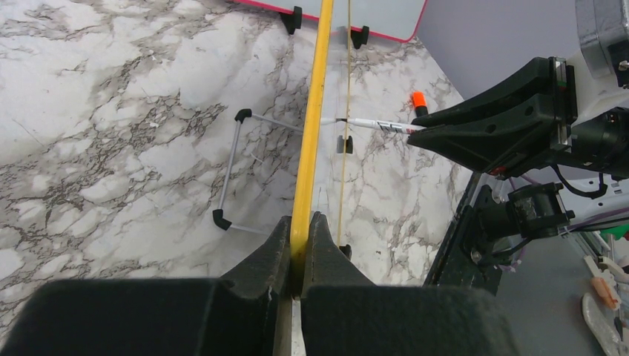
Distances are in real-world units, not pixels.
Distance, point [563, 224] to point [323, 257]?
~54.8 centimetres
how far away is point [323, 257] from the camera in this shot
~9.3 centimetres
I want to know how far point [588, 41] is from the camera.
~19.1 centimetres
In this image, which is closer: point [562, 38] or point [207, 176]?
point [207, 176]
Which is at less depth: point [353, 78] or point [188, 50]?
point [188, 50]
